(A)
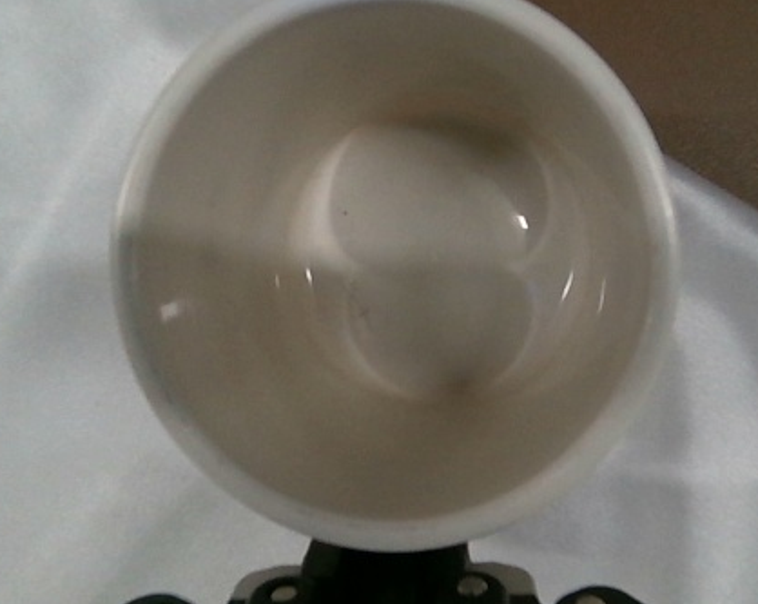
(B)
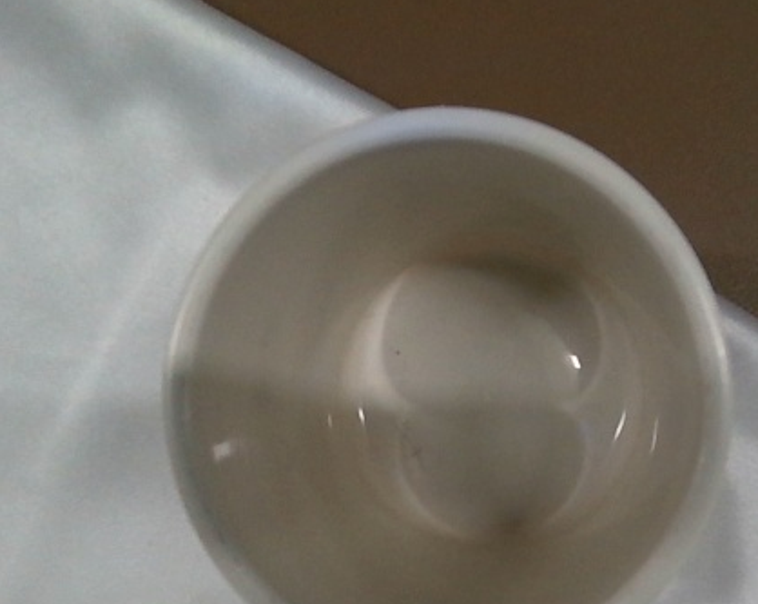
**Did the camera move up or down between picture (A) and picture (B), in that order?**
up

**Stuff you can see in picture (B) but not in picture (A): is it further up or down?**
up

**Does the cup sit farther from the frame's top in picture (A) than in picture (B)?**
no

